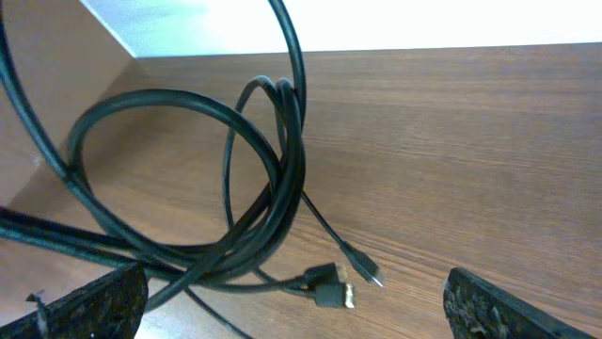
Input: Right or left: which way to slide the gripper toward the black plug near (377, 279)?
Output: Hmm, right.
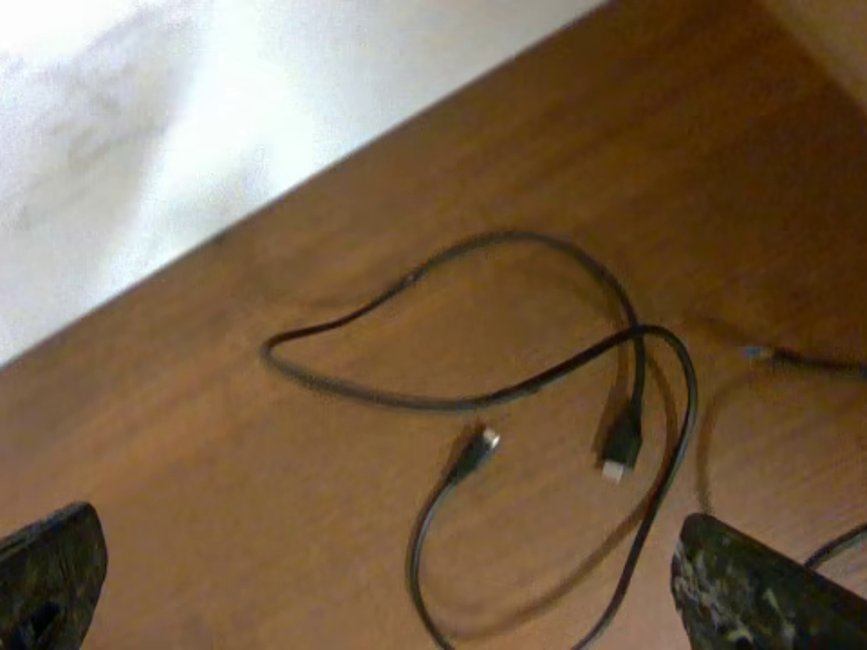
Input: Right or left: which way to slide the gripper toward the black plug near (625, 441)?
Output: Hmm, right.
